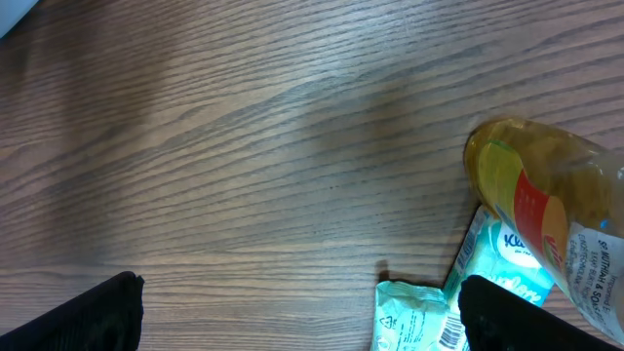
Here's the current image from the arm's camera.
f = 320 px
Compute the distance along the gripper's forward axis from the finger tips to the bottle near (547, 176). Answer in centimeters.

3.3

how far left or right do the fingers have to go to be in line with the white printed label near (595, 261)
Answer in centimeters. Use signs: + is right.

8.1

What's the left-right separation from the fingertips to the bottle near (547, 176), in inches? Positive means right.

3.5

